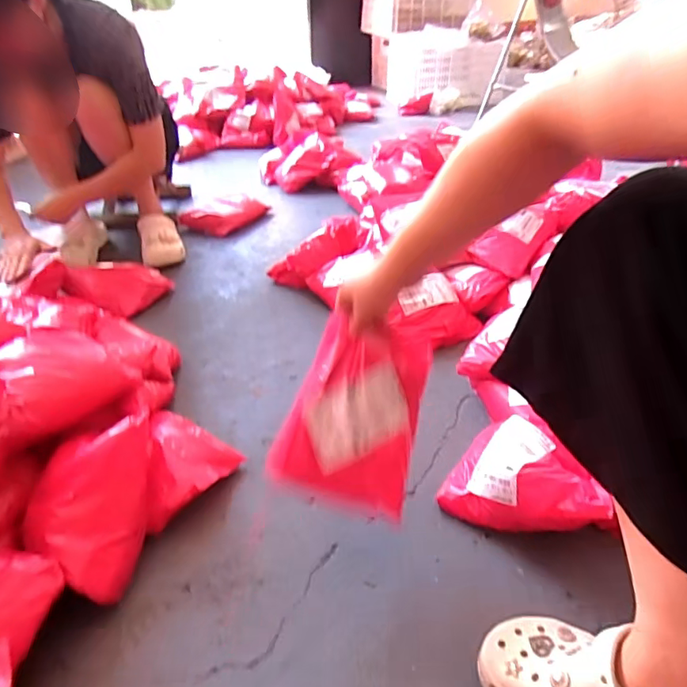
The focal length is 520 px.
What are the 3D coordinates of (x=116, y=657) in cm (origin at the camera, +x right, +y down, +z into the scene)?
(-24.2, 33.5, 57.2)

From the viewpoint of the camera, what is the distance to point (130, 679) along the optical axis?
557mm

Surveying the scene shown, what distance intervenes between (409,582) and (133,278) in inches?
35.34

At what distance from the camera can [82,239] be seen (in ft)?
4.446

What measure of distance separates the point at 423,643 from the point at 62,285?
1034 mm

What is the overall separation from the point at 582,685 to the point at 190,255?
1257mm

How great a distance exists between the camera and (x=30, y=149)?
1169mm

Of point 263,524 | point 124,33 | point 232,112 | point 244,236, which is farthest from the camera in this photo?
point 232,112

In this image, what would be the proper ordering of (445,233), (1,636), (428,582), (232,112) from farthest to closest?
1. (232,112)
2. (428,582)
3. (1,636)
4. (445,233)

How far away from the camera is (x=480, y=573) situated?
64.8 cm

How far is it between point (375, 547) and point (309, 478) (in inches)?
6.37

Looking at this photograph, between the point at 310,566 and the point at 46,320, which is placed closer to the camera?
the point at 310,566

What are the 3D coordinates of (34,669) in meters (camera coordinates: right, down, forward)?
(-0.319, 0.337, 0.555)

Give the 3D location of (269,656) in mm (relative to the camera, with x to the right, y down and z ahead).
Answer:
(-80, 338, 575)

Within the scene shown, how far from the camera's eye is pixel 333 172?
1.824 meters

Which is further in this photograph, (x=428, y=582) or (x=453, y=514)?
(x=453, y=514)

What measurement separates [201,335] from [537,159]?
0.828 m

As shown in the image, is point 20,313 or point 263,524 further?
point 20,313

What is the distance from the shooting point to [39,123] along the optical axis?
1126mm

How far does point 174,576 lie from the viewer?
0.639 metres

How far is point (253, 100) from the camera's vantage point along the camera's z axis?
2.320 meters

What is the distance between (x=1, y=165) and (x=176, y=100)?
134.5 cm

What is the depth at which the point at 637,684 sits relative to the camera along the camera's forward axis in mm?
432
